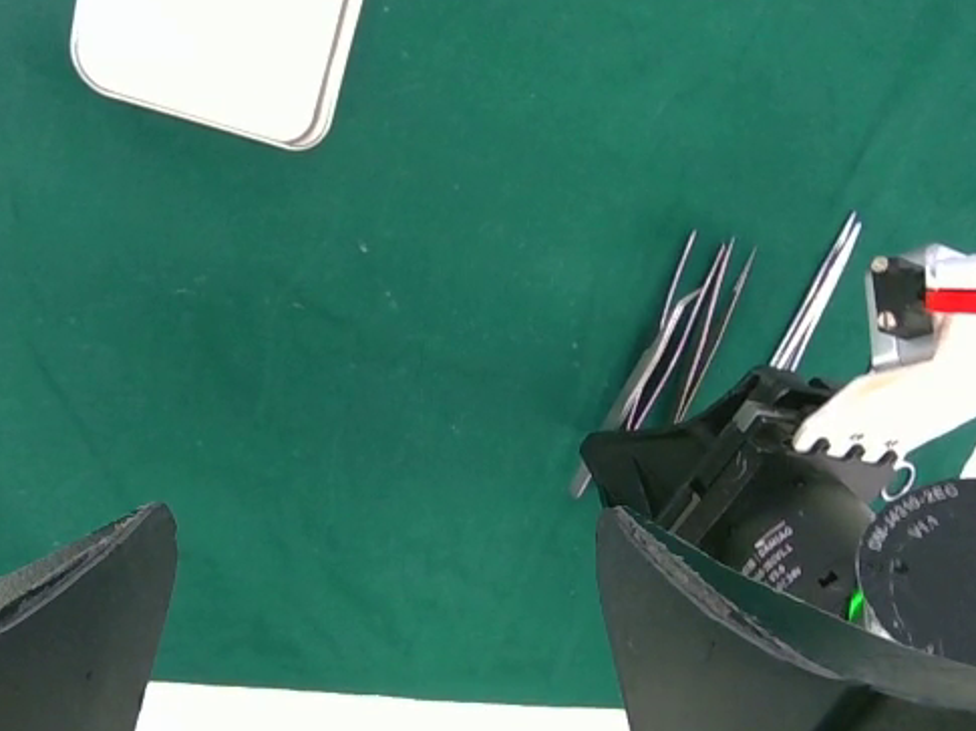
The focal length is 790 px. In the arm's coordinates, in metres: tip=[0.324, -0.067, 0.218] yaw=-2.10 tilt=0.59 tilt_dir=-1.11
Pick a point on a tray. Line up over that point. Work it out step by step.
Tray: pixel (222, 29)
Going straight down, the gripper lands at: (239, 292)
Gap right in the image: about 0.000 m
Gap up in the image: about 0.096 m
Image right, in the arm's axes = (cos(yaw), sin(yaw)) = (cos(-2.10), sin(-2.10)) = (-0.505, -0.863)
Image up, in the arm's axes = (-sin(yaw), cos(yaw)) = (0.863, -0.505)
Move = gap right * image right + gap up * image up = 0.000 * (-0.505, -0.863) + 0.096 * (0.863, -0.505) = (0.083, -0.048) m
Target = tip + move = (0.324, -0.067) + (0.083, -0.048) = (0.407, -0.115) m
Length of the move = sqrt(0.083^2 + (-0.048)^2) = 0.096 m
Lined up before moving (within 0.02 m)? 0.096 >= 0.02, so no
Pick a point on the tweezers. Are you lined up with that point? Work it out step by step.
Tweezers: pixel (683, 351)
Going straight down, the gripper lands at: (239, 292)
Gap right in the image: about 0.223 m
Gap up in the image: about -0.047 m
Image right, in the arm's axes = (cos(yaw), sin(yaw)) = (cos(-2.10), sin(-2.10)) = (-0.505, -0.863)
Image up, in the arm's axes = (-sin(yaw), cos(yaw)) = (0.863, -0.505)
Move = gap right * image right + gap up * image up = 0.223 * (-0.505, -0.863) + (-0.047) * (0.863, -0.505) = (-0.153, -0.169) m
Target = tip + move = (0.324, -0.067) + (-0.153, -0.169) = (0.171, -0.236) m
Length of the move = sqrt((-0.153)^2 + (-0.169)^2) = 0.228 m
Lined up (within 0.02 m)? 0.228 >= 0.02, so no
